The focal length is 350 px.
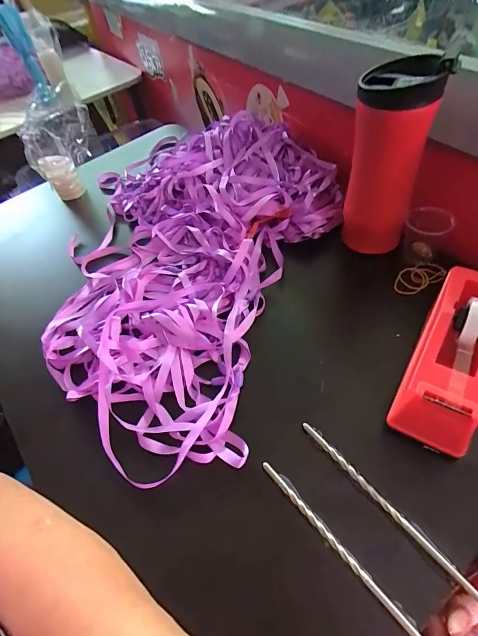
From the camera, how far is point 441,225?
39.3 cm

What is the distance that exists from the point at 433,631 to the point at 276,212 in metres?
0.43

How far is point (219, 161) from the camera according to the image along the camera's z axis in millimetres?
533

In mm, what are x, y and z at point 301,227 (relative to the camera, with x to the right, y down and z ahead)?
(81, -116, 452)

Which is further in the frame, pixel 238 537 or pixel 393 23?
pixel 393 23

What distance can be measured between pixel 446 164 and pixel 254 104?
0.42m

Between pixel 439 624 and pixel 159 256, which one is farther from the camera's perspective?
pixel 159 256

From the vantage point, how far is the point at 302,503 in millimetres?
280

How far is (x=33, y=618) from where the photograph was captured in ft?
0.71

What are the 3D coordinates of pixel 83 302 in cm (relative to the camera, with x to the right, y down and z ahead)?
(-19.9, -2.0, 45.1)

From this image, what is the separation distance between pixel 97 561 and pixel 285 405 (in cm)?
27.5

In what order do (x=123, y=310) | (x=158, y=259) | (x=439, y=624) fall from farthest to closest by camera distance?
(x=158, y=259), (x=123, y=310), (x=439, y=624)

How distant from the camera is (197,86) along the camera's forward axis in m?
0.84

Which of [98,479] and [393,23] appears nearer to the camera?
[98,479]

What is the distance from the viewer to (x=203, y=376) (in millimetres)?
368

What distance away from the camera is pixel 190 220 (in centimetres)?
48.5

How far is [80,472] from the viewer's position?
343 mm

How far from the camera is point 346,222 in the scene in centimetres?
43.4

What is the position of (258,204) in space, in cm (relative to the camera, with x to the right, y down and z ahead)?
(2.5, -14.6, 45.5)

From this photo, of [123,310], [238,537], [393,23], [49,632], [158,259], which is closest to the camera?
[49,632]

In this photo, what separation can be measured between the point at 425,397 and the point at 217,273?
0.28 m

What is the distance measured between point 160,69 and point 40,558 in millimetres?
1191

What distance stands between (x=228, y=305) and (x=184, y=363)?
8.8 centimetres
